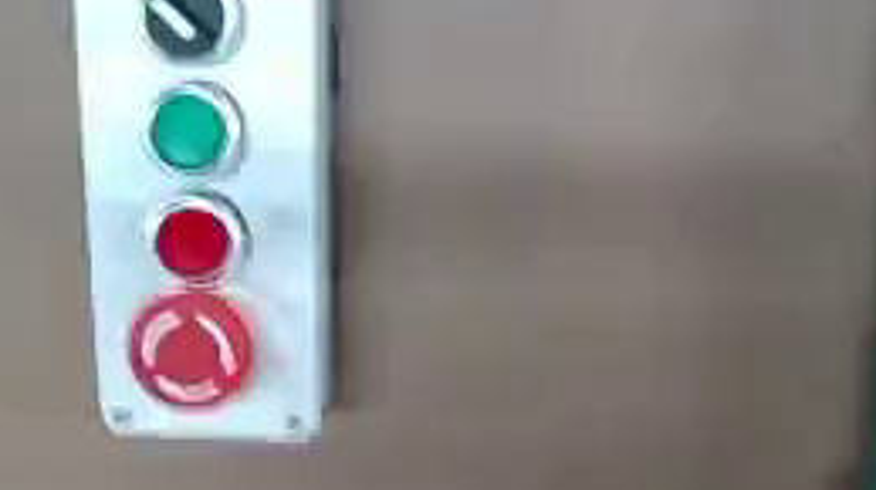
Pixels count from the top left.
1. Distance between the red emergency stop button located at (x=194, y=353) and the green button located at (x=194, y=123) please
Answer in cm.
6.9cm
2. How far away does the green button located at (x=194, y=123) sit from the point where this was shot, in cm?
39.0cm from the camera.
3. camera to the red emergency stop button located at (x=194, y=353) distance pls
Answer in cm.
40.4cm or so.
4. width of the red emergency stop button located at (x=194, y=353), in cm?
I'd put it at 3.7cm.
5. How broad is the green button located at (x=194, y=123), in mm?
About 25mm across.
